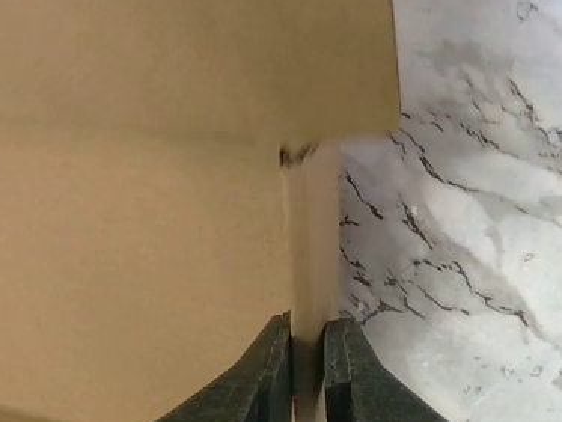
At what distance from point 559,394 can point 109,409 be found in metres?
0.16

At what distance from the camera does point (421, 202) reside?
164 millimetres

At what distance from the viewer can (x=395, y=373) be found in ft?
0.59

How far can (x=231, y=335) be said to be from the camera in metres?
0.18

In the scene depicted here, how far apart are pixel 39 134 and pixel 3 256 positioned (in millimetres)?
51

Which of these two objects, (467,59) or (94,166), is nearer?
(467,59)

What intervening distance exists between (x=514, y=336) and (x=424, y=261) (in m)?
0.04

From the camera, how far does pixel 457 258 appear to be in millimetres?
165

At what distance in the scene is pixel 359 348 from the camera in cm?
11.4

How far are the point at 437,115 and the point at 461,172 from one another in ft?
0.06

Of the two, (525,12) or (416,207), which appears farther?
(416,207)

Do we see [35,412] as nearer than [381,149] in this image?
No

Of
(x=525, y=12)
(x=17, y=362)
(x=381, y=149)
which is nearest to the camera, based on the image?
(x=525, y=12)

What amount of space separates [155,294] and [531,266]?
11.3 centimetres

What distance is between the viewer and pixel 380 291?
6.91 inches

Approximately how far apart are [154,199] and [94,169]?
0.066 ft

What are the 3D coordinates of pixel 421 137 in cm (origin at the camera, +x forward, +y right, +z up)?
(15.9, 3.8, 2.0)

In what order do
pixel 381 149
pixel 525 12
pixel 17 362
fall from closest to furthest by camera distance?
pixel 525 12, pixel 381 149, pixel 17 362

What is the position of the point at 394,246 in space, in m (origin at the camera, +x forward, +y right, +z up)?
(0.170, 0.033, -0.010)

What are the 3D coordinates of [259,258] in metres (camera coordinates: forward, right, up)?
(0.169, -0.006, -0.014)

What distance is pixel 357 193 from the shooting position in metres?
0.17

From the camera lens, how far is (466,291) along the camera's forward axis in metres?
0.17

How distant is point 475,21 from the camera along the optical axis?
0.15 m
